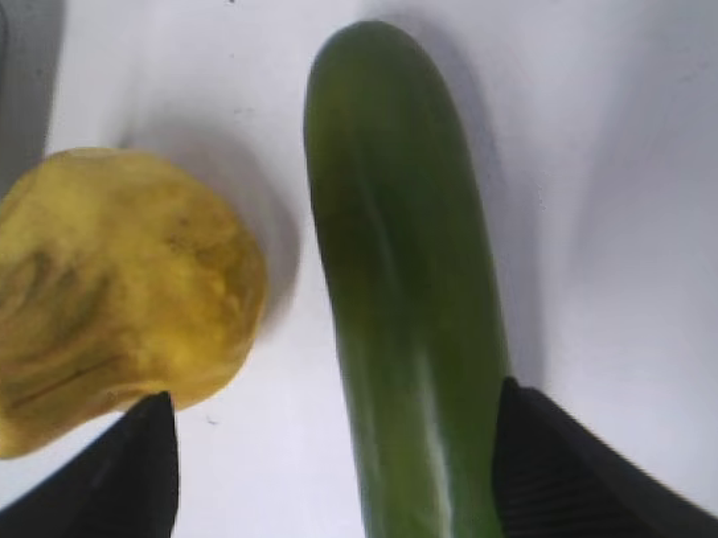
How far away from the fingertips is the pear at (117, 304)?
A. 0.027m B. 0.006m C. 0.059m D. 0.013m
C. 0.059m
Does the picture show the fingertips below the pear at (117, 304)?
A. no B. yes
B. yes
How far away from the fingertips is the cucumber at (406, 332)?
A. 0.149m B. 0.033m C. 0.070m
B. 0.033m
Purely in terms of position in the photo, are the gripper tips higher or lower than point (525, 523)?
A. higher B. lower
A. higher
